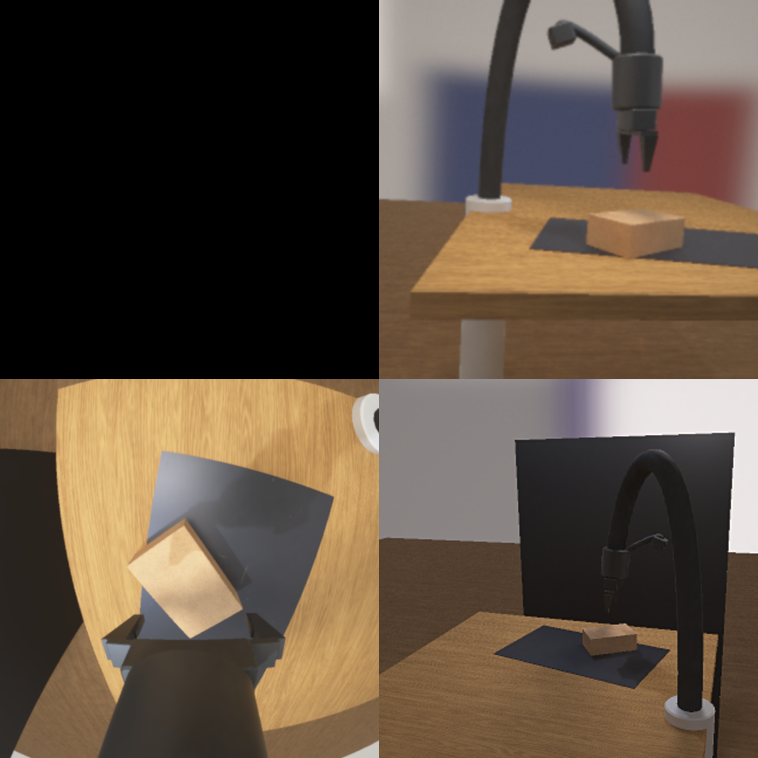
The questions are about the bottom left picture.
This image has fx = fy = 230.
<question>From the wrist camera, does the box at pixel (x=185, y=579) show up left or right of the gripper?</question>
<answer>left</answer>
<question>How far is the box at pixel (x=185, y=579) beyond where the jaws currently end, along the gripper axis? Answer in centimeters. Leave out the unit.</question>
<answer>6.5</answer>
